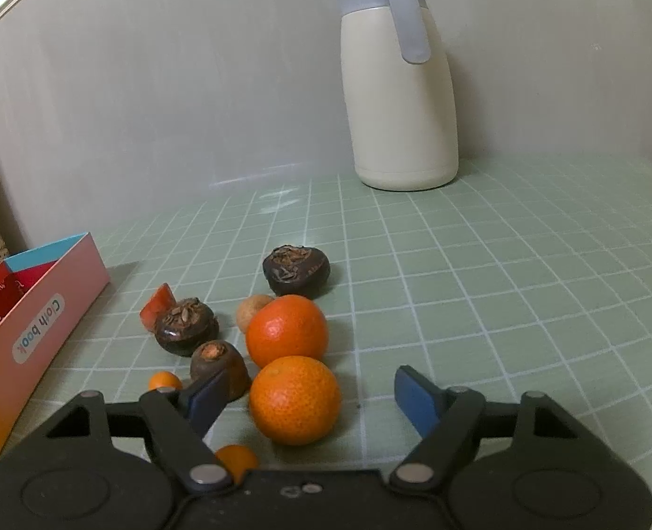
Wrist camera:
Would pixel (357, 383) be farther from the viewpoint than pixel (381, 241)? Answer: No.
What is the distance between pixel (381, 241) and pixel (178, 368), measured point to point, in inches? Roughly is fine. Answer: 7 inches.
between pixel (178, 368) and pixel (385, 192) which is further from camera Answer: Pixel (385, 192).
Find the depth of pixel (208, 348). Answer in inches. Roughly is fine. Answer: 7 inches.
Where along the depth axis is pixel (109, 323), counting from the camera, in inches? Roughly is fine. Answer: 10 inches.
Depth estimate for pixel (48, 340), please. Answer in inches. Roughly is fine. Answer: 8 inches.
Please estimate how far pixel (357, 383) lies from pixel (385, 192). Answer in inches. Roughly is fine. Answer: 11 inches.
